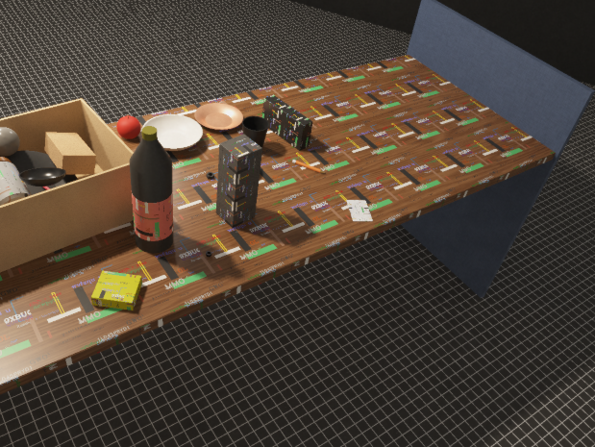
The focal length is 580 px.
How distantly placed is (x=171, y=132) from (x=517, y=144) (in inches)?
43.72

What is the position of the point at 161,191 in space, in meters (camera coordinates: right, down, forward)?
(-0.290, -0.067, 1.230)

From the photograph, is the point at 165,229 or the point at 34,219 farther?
the point at 165,229

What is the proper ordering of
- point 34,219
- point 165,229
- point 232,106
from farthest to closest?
point 232,106 > point 165,229 > point 34,219

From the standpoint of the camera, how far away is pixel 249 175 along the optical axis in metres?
1.36

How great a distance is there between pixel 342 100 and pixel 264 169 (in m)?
0.49

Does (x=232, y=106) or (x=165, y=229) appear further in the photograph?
(x=232, y=106)

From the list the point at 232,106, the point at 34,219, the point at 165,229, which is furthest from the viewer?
the point at 232,106

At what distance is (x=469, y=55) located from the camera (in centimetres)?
206.3

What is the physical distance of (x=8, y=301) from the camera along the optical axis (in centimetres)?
119.3

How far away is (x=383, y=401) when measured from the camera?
1974 millimetres

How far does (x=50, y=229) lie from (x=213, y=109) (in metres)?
0.71

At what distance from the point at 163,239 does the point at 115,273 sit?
0.445 feet

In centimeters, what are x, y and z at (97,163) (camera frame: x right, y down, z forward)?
(-53.3, -15.9, 154.5)

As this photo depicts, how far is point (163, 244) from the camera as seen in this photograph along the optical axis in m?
1.34

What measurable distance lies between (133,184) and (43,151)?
0.41 m

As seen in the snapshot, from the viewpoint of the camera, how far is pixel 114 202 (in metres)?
1.34

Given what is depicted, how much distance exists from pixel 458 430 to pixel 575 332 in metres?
0.74

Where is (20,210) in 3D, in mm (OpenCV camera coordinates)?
(-566, -28, 1185)

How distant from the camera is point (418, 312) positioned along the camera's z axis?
2.29 m

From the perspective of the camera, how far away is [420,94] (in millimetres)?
2071

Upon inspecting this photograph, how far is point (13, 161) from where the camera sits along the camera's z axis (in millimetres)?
1368
